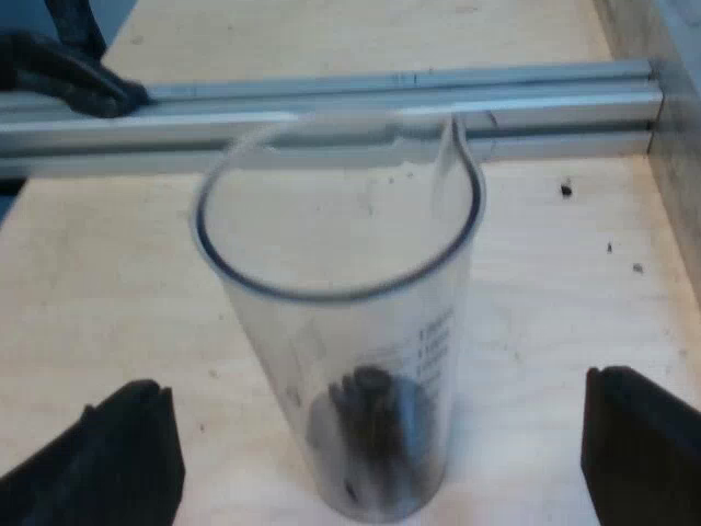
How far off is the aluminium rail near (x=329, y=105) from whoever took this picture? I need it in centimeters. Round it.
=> approx. 29 centimeters
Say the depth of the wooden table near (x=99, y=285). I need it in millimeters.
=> approx. 262 millimeters
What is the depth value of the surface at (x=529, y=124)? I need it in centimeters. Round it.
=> approx. 28 centimeters
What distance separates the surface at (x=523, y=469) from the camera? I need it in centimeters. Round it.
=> approx. 20 centimeters
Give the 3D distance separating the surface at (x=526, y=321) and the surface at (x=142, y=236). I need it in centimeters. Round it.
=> approx. 16 centimeters
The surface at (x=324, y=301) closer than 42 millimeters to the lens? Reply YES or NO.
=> NO
